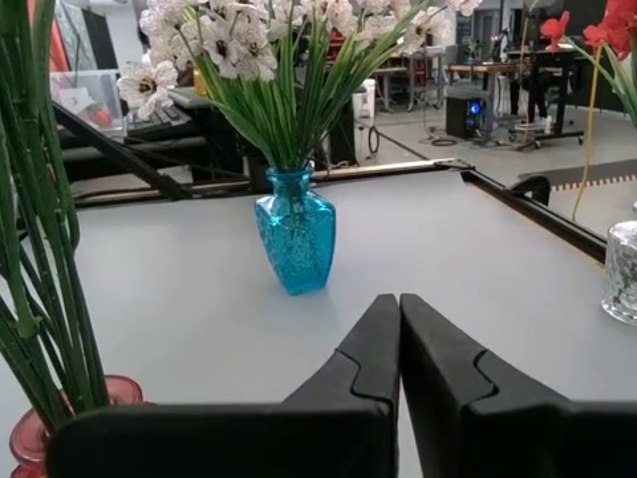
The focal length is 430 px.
Is the surface at x=433, y=163 at a shallower depth than the surface at x=300, y=229? Return JSON. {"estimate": false}
How far is the surface at x=206, y=259 from the surface at x=490, y=179? Answer in centimetres. Return JSON. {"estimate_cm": 50.7}
What's the camera's distance to the surface at x=8, y=75? Answer in centimetres. Return JSON. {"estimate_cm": 12.8}
Along the viewing direction, how far away is the surface at x=220, y=274? Answer in centimetres. Return JSON. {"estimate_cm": 50.1}
Give the depth of the surface at x=206, y=259 relative to the camera. Answer in centimetres. Return JSON. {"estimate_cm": 54.3}
Does the surface at x=27, y=153 fall at a range of less than 6 cm from the camera? Return JSON. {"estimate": false}
100 cm: is the surface at x=490, y=179 farther than that from the camera? Return JSON. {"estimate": false}
Not the pixel distance, the real one: how far is the surface at x=27, y=153 from the surface at x=300, y=229? Answer in centimetres. Return JSON. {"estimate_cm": 30.5}
